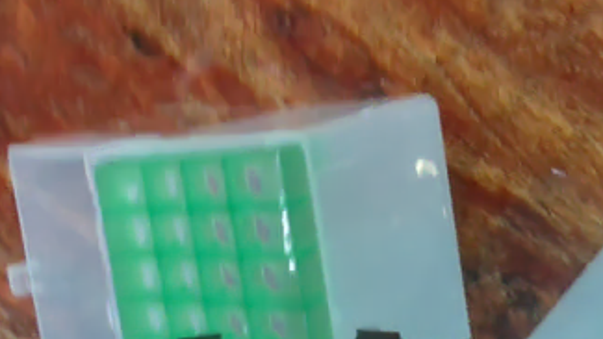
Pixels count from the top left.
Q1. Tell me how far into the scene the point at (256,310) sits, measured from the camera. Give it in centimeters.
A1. 28.1 centimeters

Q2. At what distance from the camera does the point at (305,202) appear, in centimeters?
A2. 27.2 centimeters

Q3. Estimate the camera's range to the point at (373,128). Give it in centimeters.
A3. 32.0 centimeters

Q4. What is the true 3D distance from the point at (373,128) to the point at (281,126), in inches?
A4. 3.4 inches

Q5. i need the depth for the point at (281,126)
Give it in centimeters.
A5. 39.7 centimeters

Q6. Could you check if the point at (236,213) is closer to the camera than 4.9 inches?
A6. nope

